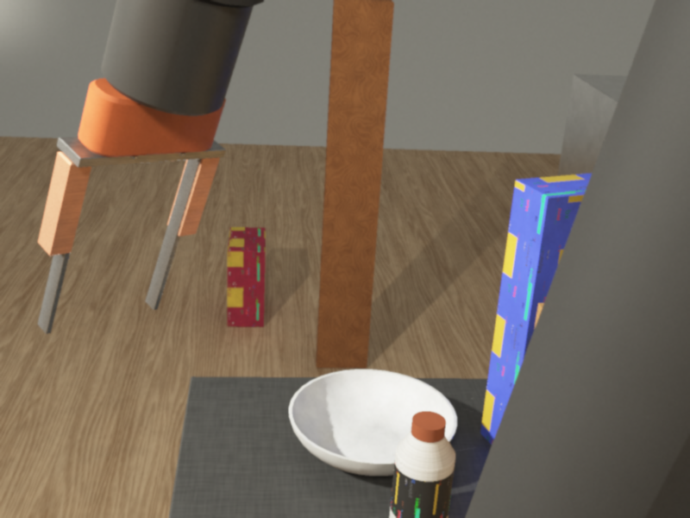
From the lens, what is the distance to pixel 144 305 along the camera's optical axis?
126.71 inches

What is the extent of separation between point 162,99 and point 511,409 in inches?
11.51

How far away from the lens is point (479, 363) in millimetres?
2961

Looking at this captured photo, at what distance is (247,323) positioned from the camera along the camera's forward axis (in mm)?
3095

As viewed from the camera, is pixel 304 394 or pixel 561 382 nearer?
pixel 561 382

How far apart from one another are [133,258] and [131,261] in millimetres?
27

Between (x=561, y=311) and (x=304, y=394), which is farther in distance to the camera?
(x=304, y=394)

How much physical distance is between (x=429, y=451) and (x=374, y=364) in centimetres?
216.8

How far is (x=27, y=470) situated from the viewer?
90.60 inches

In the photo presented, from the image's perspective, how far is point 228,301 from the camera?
3.056 metres

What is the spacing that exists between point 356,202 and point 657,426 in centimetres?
245.7

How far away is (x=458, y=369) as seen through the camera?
291.5 centimetres

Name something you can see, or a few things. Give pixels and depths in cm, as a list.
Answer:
- bottle (423, 470): 74.9 cm

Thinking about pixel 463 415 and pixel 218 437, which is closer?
pixel 218 437

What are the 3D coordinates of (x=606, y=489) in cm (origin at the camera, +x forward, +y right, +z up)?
(21.3, 6.4, -5.6)

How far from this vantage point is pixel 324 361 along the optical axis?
9.374ft

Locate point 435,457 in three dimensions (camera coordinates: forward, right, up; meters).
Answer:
(0.751, 0.078, -0.171)

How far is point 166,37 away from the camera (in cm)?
44.8
